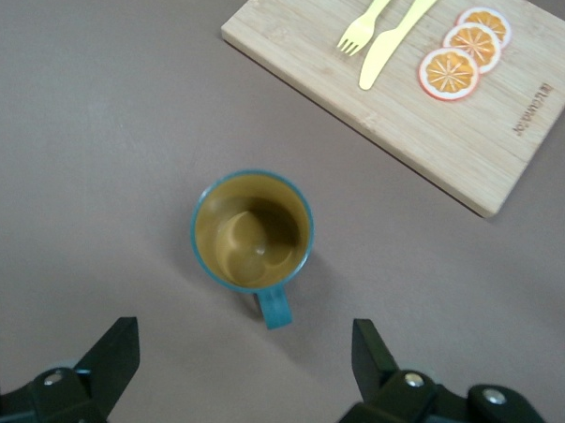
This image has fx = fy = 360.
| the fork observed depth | 374 millimetres |
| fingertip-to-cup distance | 174 millimetres |
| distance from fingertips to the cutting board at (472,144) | 300 millimetres |
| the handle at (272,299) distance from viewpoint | 238 millimetres |
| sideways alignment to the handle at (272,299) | Right 13 millimetres |
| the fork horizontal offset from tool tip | Right 102 millimetres |
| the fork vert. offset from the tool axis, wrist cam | Up 216 millimetres |
